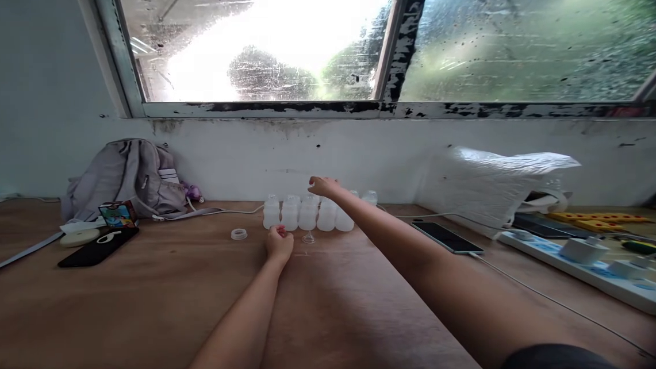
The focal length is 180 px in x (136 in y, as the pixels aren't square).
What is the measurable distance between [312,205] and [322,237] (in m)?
0.118

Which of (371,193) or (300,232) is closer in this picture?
(300,232)

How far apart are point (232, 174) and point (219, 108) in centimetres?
32.0

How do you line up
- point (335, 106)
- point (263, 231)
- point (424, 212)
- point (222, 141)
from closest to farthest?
point (263, 231), point (222, 141), point (335, 106), point (424, 212)

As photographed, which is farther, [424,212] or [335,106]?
[424,212]

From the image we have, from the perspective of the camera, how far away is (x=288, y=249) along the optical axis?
368 mm

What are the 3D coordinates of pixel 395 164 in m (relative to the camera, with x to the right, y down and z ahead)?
(0.235, -0.097, 0.788)

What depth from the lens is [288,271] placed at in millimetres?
361

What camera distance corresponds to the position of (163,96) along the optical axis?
1.915 metres

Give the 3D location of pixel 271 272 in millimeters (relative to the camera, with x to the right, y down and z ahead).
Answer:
(-93, 201, 293)

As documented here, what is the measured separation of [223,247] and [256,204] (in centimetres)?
28.6

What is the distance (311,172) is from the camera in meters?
0.716

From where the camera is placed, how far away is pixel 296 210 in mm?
499

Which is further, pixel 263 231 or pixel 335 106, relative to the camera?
pixel 335 106

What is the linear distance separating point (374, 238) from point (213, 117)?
0.670 metres

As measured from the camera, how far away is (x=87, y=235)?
0.314 meters

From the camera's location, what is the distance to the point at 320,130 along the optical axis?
0.660 m

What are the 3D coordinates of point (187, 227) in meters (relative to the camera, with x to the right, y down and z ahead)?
(-0.407, 0.170, 0.443)

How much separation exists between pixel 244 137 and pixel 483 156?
74.3 cm

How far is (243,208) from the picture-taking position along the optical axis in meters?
0.610

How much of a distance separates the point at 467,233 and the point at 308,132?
0.631 m

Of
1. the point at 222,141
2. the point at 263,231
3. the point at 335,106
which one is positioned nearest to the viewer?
the point at 263,231

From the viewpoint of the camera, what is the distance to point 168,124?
0.520 metres
